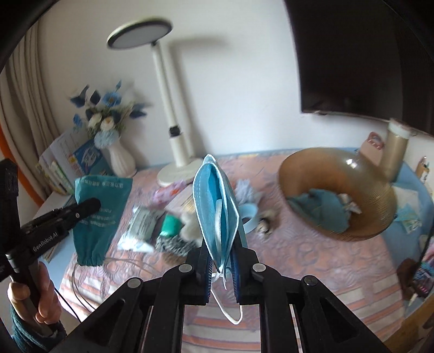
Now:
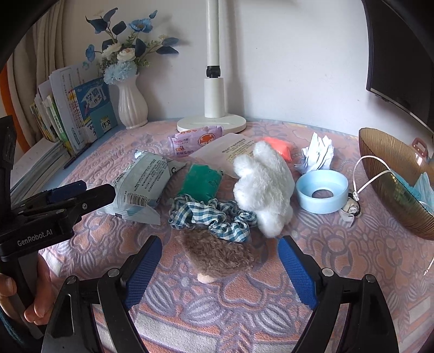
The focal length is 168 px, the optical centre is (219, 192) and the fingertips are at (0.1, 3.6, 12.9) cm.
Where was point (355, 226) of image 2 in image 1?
[270, 238]
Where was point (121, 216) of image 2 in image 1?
[133, 249]
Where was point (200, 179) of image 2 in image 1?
[170, 225]
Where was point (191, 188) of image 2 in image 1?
[166, 231]
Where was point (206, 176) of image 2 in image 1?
[172, 223]
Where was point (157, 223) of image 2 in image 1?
[152, 251]
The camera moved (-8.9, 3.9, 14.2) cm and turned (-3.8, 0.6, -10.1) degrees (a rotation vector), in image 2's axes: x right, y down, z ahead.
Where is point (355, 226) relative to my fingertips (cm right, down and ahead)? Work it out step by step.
Same point in image 1: (270, 238)
Lens distortion: too large to triangulate
Depth ≈ 15.1 cm
Right of the camera ≈ 16.6 cm
Down from the camera ≈ 4.1 cm
From the fingertips = (right, down, depth) − fingertips = (16.6, 4.1, 15.1) − (0.1, 3.6, 12.9) = (16.5, 0.5, 2.2) cm
Would closing now pinch that exact spot? no
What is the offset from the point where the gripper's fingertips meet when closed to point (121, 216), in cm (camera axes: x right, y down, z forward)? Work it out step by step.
Same point in image 1: (133, 249)
Lens distortion: too large to triangulate
Depth ≈ 16.6 cm
Right of the camera ≈ -11.1 cm
Down from the camera ≈ 2.7 cm
From the fingertips = (right, down, depth) − fingertips = (-11.1, 2.7, 16.6) − (0.1, 3.6, 12.9) = (-11.2, -0.9, 3.7) cm
Would closing now pinch that exact spot? no
